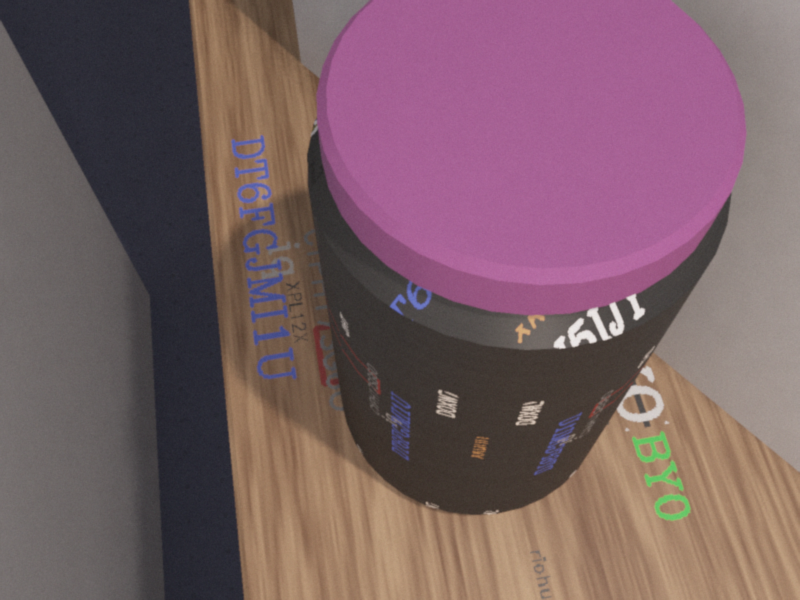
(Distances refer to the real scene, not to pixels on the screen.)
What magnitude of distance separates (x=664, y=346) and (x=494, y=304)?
0.516 ft

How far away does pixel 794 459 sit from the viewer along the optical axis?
271 mm

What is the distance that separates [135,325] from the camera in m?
1.014

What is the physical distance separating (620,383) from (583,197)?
5.9 centimetres

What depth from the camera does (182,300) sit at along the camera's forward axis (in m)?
1.120

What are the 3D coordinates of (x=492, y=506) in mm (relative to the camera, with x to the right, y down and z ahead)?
(28, 62, 252)

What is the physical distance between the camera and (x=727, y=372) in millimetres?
268

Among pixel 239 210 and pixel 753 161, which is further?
pixel 239 210

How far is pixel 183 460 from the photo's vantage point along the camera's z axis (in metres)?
1.017

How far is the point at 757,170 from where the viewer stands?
0.671 ft

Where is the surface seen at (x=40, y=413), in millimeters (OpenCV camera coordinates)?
(-276, 87, 648)

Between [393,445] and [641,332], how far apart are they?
0.292ft

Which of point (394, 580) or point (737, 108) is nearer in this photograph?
point (737, 108)

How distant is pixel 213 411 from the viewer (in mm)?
1047

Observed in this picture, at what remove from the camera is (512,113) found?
15.4 cm

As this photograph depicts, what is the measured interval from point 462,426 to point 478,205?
0.218 ft

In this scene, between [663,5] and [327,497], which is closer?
[663,5]
